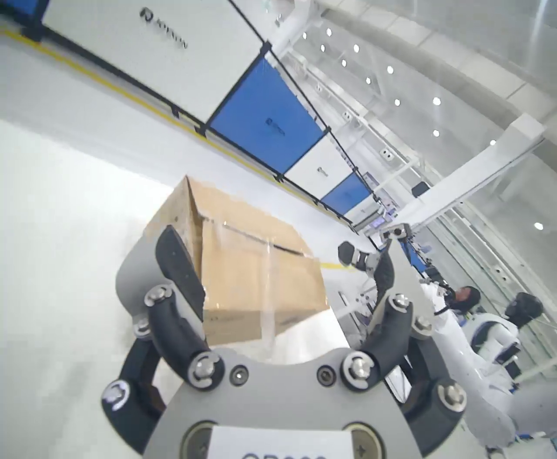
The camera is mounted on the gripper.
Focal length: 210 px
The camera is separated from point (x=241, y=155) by 306.0 centimetres.
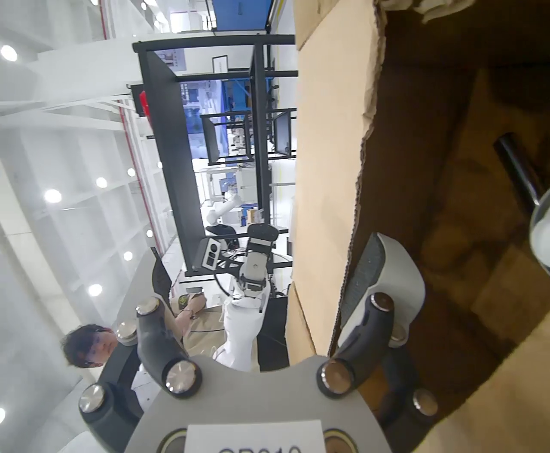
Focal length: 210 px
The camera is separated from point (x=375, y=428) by 5.4 centimetres.
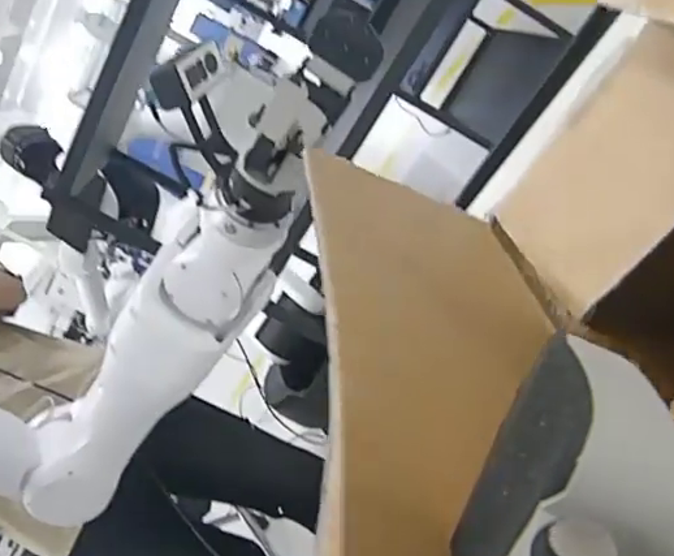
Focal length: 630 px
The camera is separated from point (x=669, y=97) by 29.5 centimetres.
